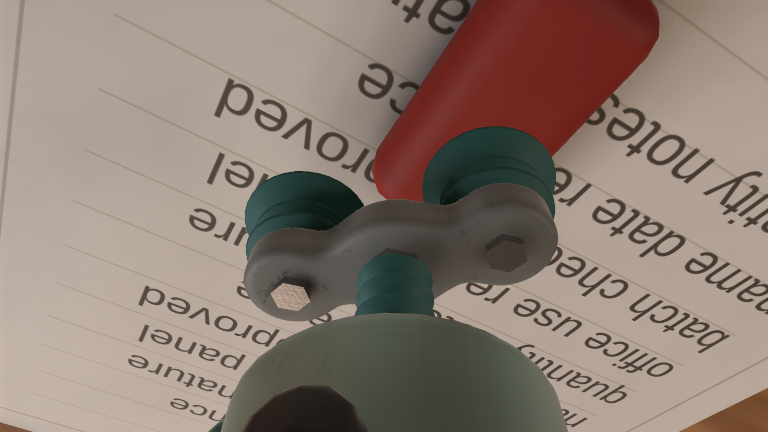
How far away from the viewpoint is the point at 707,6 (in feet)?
0.638

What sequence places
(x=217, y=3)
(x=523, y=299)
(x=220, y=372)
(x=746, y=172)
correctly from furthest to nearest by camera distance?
(x=220, y=372)
(x=523, y=299)
(x=746, y=172)
(x=217, y=3)

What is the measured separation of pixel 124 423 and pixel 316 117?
0.347m

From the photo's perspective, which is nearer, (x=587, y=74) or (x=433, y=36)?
(x=587, y=74)

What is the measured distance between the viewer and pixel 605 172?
0.244 meters

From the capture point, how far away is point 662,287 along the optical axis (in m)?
0.291

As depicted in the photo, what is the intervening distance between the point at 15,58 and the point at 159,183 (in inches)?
3.14

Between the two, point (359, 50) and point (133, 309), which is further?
point (133, 309)

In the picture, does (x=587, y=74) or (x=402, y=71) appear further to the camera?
(x=402, y=71)

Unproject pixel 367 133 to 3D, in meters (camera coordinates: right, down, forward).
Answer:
(-0.008, -0.038, 0.239)

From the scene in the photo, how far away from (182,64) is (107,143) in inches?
2.49

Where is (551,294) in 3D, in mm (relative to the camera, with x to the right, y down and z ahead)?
(97, 45, 300)

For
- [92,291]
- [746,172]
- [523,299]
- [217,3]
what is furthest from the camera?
[92,291]

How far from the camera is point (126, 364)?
0.375 m

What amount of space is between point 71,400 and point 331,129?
1.117 feet

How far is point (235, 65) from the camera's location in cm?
22.2

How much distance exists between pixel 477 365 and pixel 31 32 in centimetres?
24.1

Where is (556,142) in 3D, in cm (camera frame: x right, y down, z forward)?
(6.5, -2.8, 19.7)

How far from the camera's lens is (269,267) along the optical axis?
0.373 ft

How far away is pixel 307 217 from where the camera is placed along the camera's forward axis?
11.9 cm

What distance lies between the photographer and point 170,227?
28.5cm

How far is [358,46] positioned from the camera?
0.699 feet

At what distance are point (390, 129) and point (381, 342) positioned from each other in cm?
16.4
